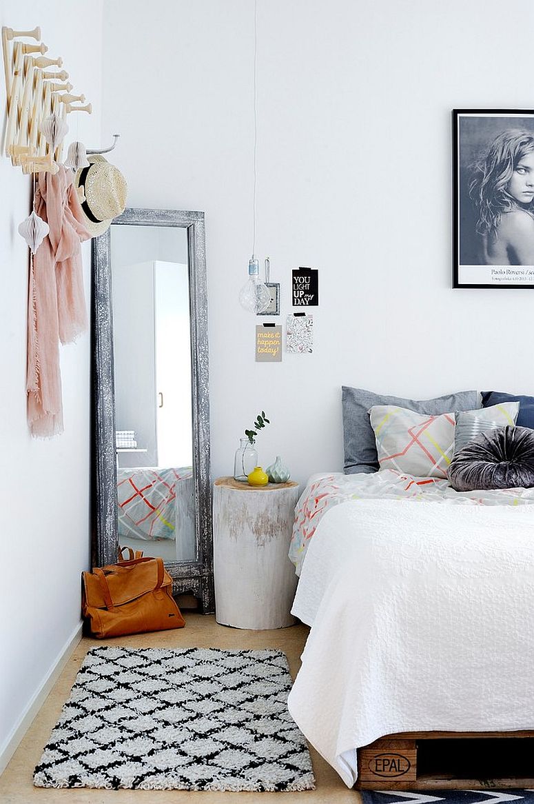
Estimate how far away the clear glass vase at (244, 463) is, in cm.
355.5
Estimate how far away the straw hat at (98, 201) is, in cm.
272.3
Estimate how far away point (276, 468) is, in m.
3.506
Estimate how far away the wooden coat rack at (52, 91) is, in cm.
209.6
